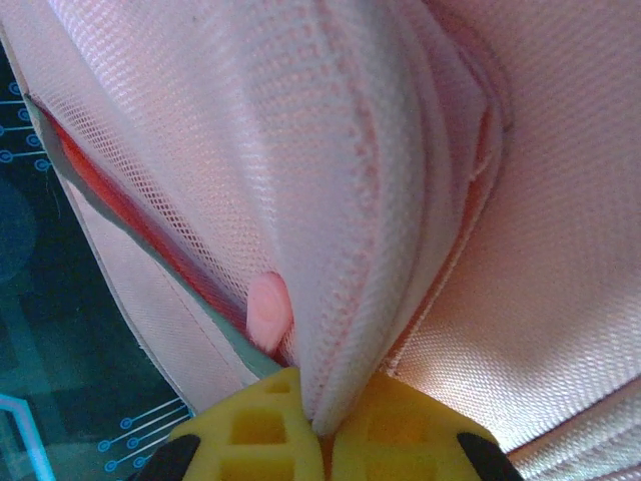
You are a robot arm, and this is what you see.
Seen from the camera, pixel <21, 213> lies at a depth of 56 cm.
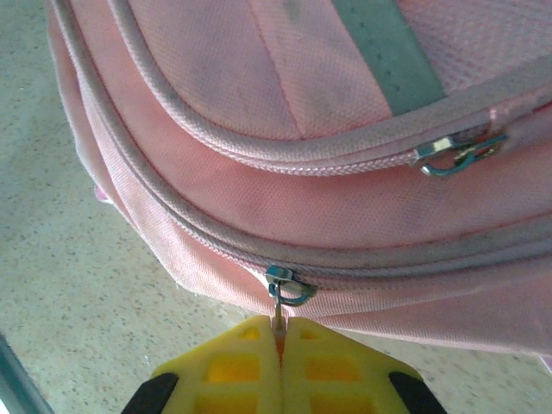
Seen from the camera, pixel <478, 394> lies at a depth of 16 cm.
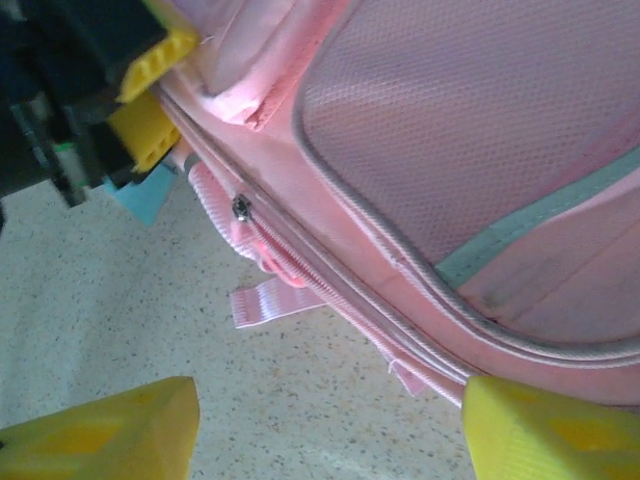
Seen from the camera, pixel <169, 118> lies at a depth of 22 cm.
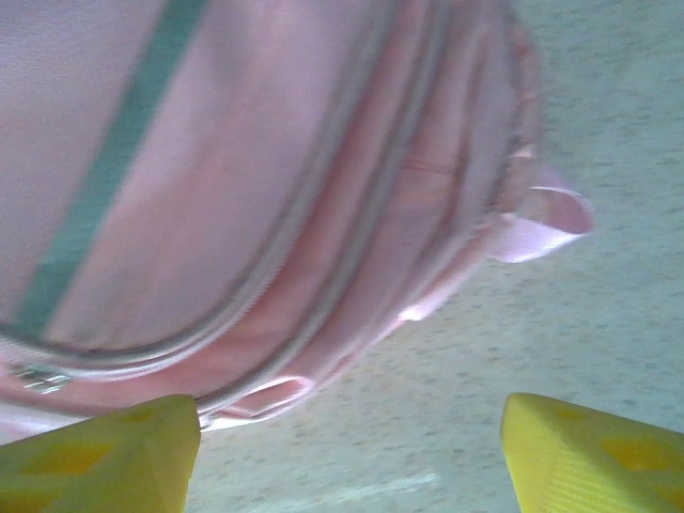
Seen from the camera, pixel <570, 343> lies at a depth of 22 cm.
